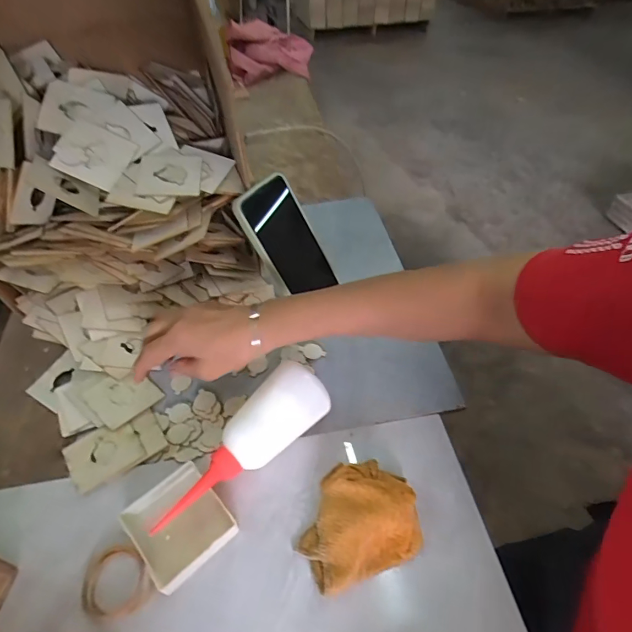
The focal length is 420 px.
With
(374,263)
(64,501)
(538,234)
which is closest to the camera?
(64,501)

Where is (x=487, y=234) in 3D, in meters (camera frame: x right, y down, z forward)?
(0.704, -0.334, 1.683)

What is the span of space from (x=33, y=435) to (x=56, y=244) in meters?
0.203

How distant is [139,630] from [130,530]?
0.227 ft

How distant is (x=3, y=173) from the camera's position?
1.351 ft

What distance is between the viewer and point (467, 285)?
338 millimetres

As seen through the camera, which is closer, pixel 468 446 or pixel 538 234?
pixel 468 446

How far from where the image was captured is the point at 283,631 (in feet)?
1.059

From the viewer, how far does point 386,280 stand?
37.0cm

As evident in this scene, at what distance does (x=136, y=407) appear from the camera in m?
0.446

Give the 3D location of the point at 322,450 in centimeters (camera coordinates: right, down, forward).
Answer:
(0.7, 13.0, 41.0)

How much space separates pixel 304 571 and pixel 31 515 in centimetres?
24.3

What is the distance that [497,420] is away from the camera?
43.35 inches

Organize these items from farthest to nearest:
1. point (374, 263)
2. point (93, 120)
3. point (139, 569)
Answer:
point (374, 263) > point (93, 120) > point (139, 569)

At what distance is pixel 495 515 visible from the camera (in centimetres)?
101.0

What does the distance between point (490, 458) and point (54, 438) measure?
991mm

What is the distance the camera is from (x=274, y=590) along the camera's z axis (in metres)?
0.338

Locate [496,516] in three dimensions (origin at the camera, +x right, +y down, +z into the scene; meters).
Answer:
(0.434, 0.479, 1.005)

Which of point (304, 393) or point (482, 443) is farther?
point (482, 443)

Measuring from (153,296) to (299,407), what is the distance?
23.3 cm

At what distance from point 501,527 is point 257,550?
85.8 cm

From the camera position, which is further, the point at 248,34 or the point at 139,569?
the point at 248,34

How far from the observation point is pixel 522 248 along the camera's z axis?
68.19 inches
